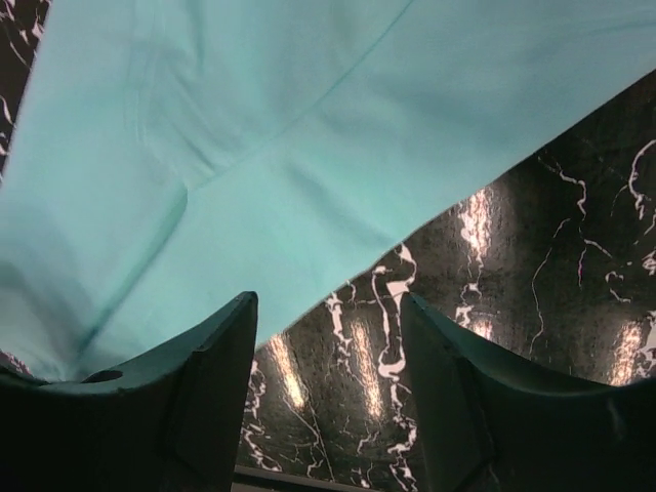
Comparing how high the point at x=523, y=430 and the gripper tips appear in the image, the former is lower.
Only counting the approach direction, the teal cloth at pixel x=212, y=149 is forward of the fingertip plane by 109 mm.
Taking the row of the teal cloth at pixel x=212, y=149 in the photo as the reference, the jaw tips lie below it.
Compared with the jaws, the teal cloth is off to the left.
